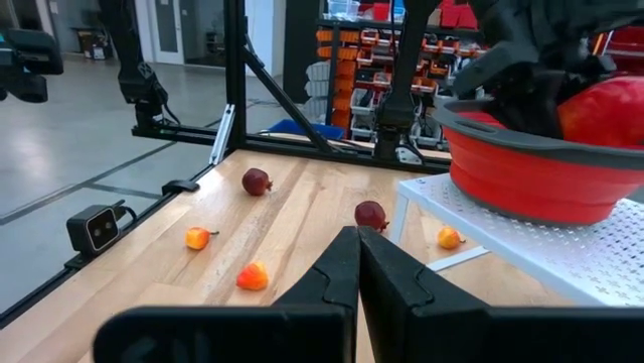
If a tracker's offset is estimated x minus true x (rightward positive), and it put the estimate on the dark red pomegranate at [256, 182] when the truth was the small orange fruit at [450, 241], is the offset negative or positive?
Negative.

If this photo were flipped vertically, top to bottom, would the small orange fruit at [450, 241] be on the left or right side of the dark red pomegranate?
Right.

